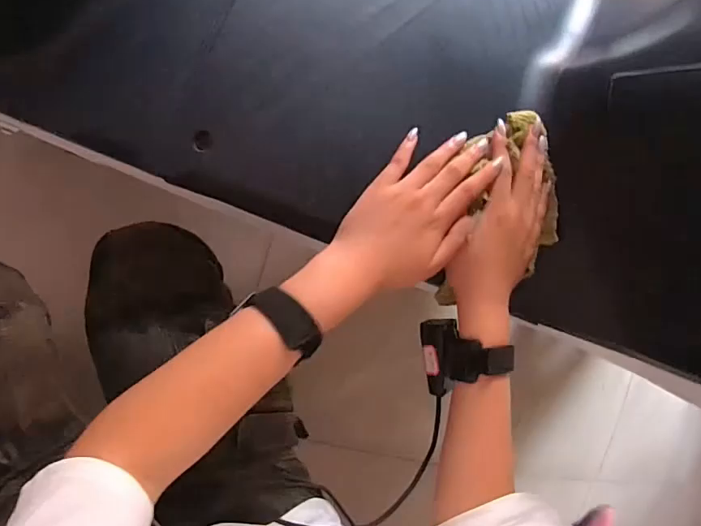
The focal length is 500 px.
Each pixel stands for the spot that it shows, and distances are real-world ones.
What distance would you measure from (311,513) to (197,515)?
12.0cm

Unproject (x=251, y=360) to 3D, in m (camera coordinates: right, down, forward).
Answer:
(-0.068, 0.068, 0.338)

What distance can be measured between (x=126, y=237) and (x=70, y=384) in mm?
169

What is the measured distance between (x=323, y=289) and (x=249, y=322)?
61 mm

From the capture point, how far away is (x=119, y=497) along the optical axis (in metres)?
0.25

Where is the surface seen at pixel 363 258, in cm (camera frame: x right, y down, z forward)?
(1.0, -0.3, 38.1)

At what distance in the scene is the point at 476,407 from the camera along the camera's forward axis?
0.40 metres

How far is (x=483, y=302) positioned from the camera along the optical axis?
41.1 centimetres

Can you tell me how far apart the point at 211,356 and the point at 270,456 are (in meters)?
0.19

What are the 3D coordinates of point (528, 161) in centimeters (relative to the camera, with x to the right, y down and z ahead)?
(15.9, -8.6, 41.6)

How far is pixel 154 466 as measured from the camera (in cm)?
29.5

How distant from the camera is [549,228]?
43.5 cm

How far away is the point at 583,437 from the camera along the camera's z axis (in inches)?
35.83

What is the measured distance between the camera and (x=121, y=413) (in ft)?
0.99

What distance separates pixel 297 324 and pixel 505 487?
0.811ft

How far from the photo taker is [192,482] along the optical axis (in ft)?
1.34

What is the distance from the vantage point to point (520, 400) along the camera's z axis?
85.1 centimetres
